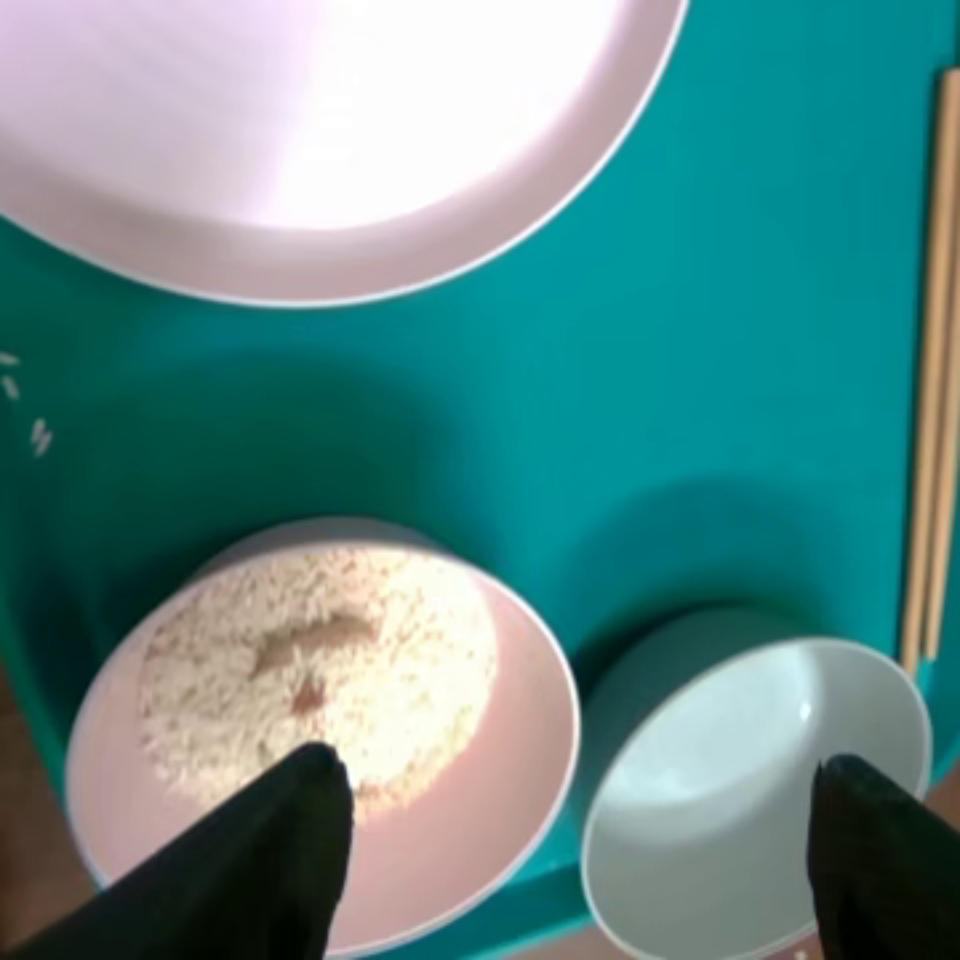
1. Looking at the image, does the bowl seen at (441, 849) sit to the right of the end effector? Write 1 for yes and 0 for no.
0
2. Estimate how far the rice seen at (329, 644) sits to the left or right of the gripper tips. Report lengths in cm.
left by 6.7 centimetres
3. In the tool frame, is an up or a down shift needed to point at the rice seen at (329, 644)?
down
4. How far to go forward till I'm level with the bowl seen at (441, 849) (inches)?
~4.0 inches
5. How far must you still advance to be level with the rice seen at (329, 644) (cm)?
~11.8 centimetres
